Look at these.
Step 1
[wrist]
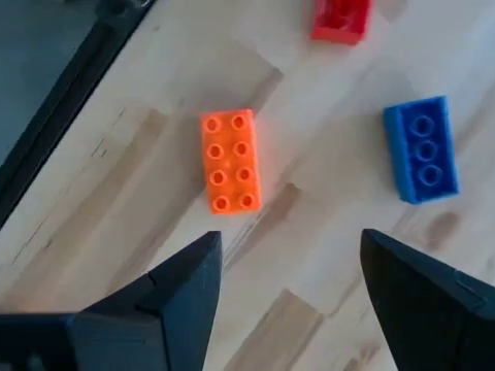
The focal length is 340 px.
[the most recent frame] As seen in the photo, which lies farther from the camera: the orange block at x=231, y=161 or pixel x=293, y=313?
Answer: Pixel x=293, y=313, by depth.
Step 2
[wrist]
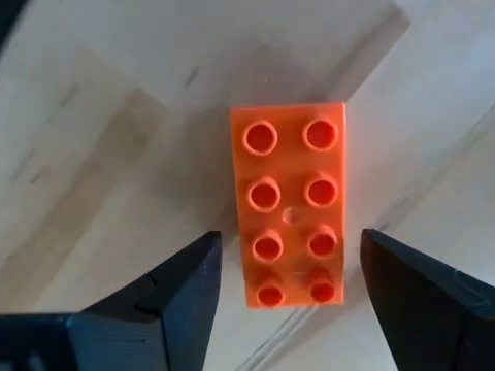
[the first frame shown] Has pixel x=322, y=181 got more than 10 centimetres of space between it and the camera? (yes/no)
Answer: Yes
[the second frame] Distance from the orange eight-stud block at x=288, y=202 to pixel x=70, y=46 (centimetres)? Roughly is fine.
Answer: My estimate is 8 centimetres.
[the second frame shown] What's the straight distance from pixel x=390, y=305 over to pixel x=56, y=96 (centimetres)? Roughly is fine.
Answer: Approximately 12 centimetres.
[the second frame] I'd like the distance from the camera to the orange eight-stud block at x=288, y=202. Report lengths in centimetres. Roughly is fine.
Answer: Roughly 10 centimetres from the viewpoint.
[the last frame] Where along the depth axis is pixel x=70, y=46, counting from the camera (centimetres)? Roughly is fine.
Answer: Close to 10 centimetres.
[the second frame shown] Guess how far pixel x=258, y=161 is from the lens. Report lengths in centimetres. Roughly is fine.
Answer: 9 centimetres from the camera.
